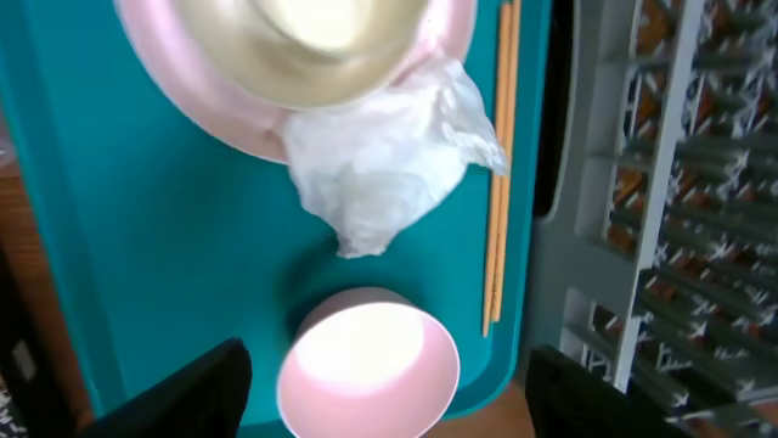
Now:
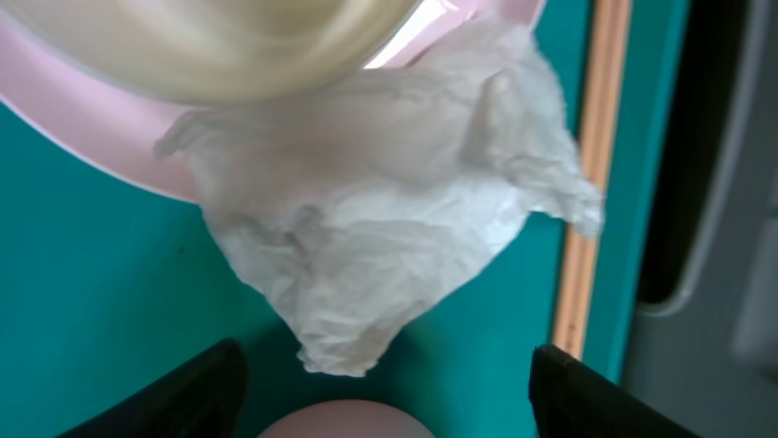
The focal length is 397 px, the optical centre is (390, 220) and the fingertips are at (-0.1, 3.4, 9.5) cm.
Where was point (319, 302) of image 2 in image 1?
[355, 214]
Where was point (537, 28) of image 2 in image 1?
[465, 62]
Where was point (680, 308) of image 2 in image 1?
[554, 216]
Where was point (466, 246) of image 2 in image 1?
[432, 186]
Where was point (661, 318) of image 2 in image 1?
[546, 224]
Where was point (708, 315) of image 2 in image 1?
[565, 217]
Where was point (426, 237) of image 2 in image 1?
[409, 180]
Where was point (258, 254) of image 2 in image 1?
[320, 189]
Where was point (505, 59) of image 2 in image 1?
[448, 78]
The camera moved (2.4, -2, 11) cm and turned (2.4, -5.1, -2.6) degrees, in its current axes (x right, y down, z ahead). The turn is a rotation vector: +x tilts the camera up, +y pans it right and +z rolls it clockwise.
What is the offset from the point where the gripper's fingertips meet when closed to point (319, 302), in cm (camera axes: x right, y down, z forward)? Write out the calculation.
In image 1: (355, 214)
Lens distortion: small
With the camera's turn undone = (355, 214) rotated by (-2.4, 5.1, 2.6) degrees = (390, 230)
Shift in y = 230 − 302 = -72 px
Pixels from centre = 230 − 220 = 10 px
Depth = (focal length × move down − pixels from centre × move ahead) ÷ shift = (397 × (-2) − 10 × 11) ÷ (-72) = (-794 − 110) ÷ (-72) = -904 ÷ (-72) = 12.6 cm
Right of the camera = (x − centre x) × depth ÷ focal length = (319 − 390) × 12.6 ÷ 397 = -2.3 cm
Down from the camera = (y − centre y) × depth ÷ focal length = (302 − 220) × 12.6 ÷ 397 = 2.6 cm
From the fingertips = (right, down, depth) − fingertips = (-2.3, 2.6, 12.6) − (-0.1, 3.4, 9.5) = (-2.2, -0.8, 3.1) cm
Is that point where the fingertips would close? no
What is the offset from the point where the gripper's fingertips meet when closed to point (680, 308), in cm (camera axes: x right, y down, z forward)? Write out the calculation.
In image 1: (554, 216)
Lens distortion: small
With the camera's turn undone = (554, 216) rotated by (-2.4, 5.1, 2.6) degrees = (597, 241)
Shift in x = 597 − 680 = -83 px
Pixels from centre = 597 − 390 = 207 px
Depth = (focal length × move right − pixels from centre × move ahead) ÷ shift = (397 × 2.4 − 207 × 11) ÷ (-83) = (952.8 − 2277) ÷ (-83) = -1324.2 ÷ (-83) = 16.0 cm
Right of the camera ≈ 11.9 cm
Down from the camera ≈ 3.6 cm
From the fingertips = (right, down, depth) − fingertips = (11.9, 3.6, 16.0) − (-0.1, 3.4, 9.5) = (12.0, 0.2, 6.5) cm
Is that point where the fingertips would close? no
